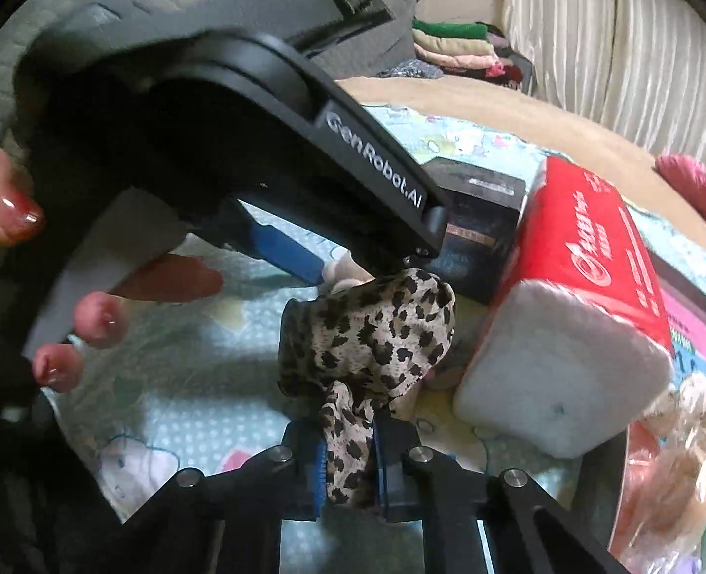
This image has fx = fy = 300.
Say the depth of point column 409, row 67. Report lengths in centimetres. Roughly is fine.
113 centimetres
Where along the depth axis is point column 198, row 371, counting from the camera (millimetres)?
132 millimetres
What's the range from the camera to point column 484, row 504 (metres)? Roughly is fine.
0.06 metres
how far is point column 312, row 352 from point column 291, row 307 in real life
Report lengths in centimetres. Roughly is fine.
2 centimetres
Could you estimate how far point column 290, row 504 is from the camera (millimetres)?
60 millimetres
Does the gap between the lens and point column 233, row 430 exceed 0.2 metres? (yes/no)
no
